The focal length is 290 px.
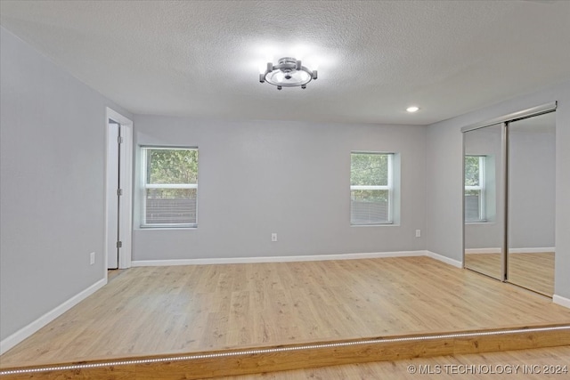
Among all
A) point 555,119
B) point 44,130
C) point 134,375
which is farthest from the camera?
point 555,119

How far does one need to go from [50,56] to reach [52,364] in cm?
234

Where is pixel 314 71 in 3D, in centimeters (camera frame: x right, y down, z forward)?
(24, -96, 238)

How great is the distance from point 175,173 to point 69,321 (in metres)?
2.47

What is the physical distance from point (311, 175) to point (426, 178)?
6.70 feet

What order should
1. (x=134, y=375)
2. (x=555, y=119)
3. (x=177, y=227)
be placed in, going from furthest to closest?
(x=177, y=227) > (x=555, y=119) > (x=134, y=375)

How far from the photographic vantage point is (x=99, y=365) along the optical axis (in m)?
1.98

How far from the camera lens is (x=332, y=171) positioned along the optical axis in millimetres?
4852

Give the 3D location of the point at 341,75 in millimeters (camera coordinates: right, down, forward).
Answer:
(532, -1081, 2764)

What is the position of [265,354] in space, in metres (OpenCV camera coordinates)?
(-0.14, 1.19, 2.11)

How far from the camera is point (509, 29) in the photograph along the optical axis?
1.96 metres

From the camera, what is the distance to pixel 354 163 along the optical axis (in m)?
5.05

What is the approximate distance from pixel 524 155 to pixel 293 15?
3.33m

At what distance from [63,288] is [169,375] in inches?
58.3

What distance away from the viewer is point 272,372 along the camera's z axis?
211 cm

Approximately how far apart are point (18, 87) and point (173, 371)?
233 centimetres

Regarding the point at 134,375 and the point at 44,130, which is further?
the point at 44,130

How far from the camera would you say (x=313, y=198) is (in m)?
4.80

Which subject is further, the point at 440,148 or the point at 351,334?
the point at 440,148

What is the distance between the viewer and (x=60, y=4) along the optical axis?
67.6 inches

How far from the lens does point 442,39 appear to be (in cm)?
209

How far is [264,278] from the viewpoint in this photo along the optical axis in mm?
3824

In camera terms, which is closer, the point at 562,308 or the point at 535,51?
the point at 535,51
